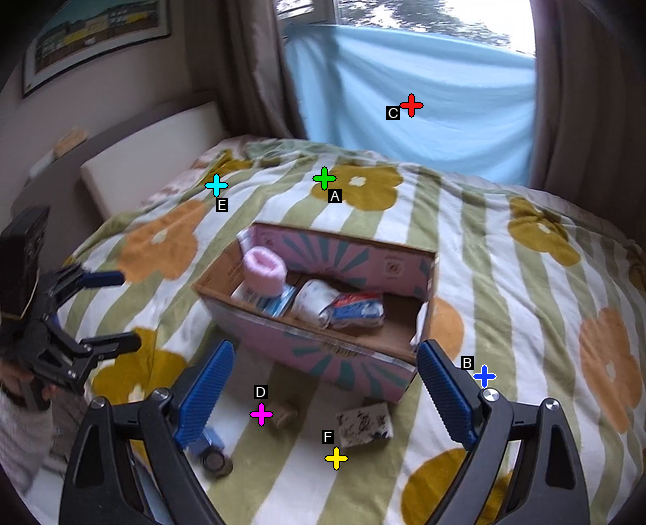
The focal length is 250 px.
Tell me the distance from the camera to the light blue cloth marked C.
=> approx. 31.8 inches
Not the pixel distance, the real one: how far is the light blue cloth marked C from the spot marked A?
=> approx. 21.9 inches
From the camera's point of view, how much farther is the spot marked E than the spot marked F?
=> approx. 15.2 inches
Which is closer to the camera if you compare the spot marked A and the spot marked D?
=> the spot marked D
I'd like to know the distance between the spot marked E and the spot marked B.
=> approx. 29.6 inches
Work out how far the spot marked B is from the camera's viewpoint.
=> approx. 10.4 inches
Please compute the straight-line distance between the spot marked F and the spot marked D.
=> approx. 4.7 inches
